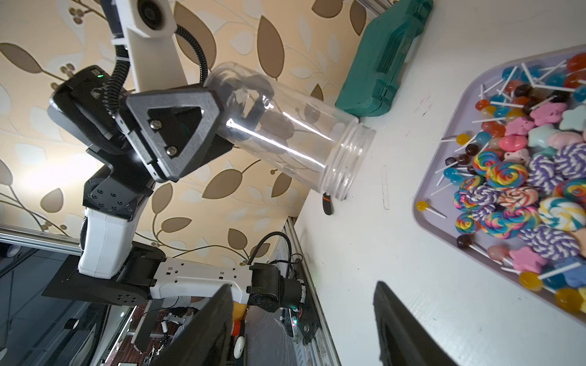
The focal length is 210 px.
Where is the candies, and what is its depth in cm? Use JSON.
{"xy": [522, 177], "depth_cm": 20.4}
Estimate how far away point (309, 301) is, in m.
0.48
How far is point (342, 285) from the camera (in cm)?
41.2
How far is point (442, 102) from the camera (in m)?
0.33
